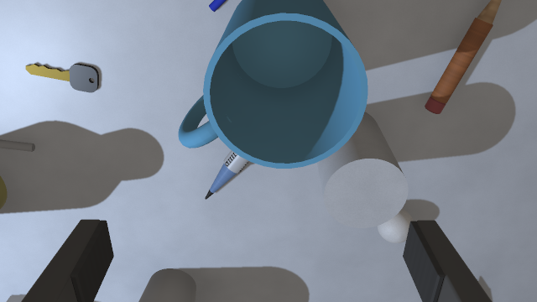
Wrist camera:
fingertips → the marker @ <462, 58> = 23 centimeters
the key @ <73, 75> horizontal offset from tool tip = left: 14 centimeters
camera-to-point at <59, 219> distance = 37 centimeters
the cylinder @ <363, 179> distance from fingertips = 15 centimeters
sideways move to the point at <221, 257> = left: 4 centimeters
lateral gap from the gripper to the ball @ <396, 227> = right: 11 centimeters
